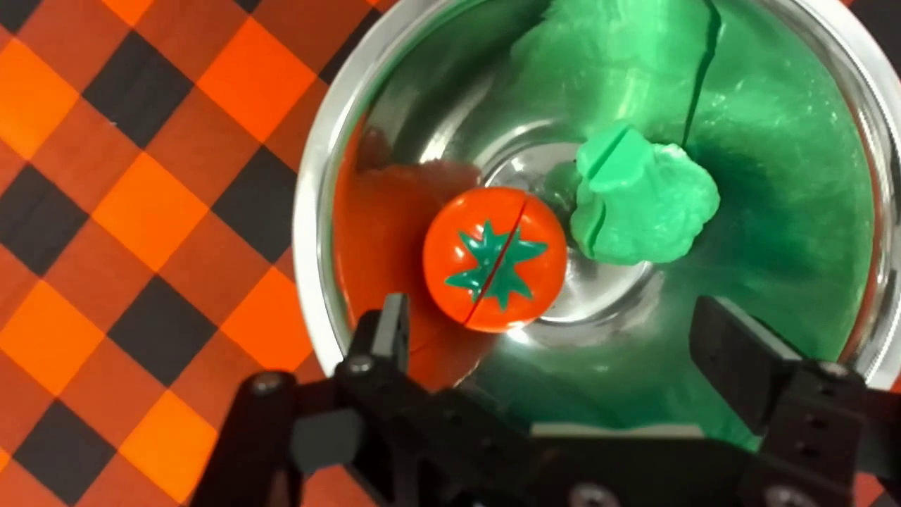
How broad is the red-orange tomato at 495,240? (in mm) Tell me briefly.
In reality, the red-orange tomato at 495,240 is 58 mm wide.

